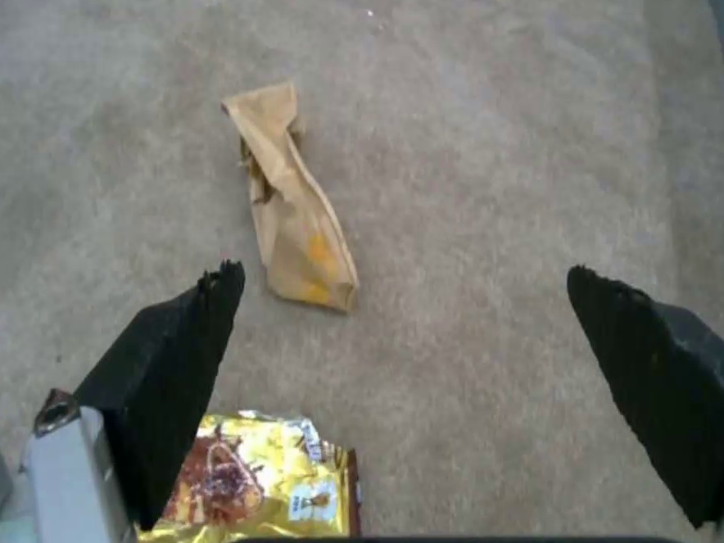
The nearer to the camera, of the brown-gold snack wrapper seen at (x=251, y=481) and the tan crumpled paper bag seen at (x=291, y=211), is the brown-gold snack wrapper.
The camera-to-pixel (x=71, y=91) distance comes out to 17.9 in.
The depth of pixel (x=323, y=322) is 13.4 in.
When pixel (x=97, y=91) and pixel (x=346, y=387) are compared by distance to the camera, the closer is pixel (x=346, y=387).
